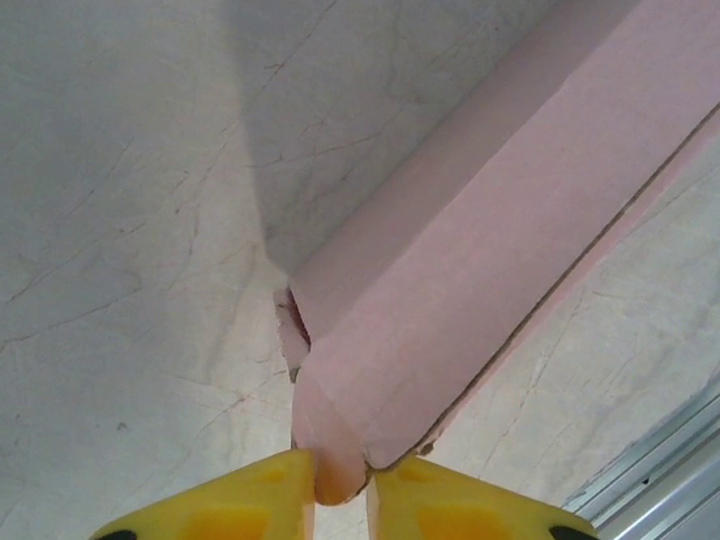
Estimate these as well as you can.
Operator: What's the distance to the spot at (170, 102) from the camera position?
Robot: approx. 8.4 inches
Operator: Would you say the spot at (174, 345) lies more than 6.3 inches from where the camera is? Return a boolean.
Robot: true
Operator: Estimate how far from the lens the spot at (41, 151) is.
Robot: approx. 8.1 inches
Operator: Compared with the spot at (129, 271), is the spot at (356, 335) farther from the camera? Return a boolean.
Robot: false
